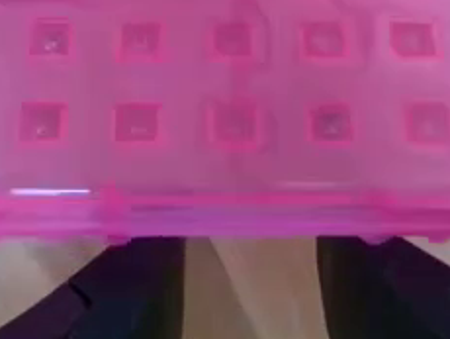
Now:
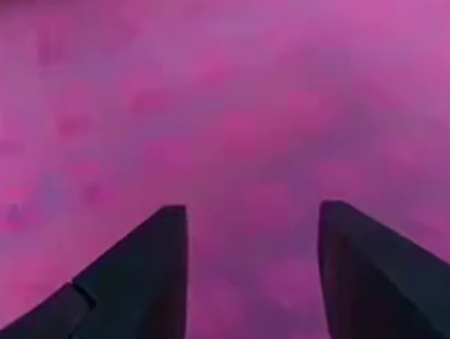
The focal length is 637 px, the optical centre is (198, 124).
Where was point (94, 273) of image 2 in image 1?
on the gripper
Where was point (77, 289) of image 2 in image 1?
on the gripper
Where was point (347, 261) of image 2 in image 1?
on the gripper
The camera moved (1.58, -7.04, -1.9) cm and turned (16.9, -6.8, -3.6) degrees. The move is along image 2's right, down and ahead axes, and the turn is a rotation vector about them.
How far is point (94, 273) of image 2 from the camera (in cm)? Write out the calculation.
In image 1: it moves with the camera, so can't triangulate
Depth by eye: about 7.8 cm
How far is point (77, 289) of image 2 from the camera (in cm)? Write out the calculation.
In image 1: it moves with the camera, so can't triangulate
Depth by eye: about 7.3 cm
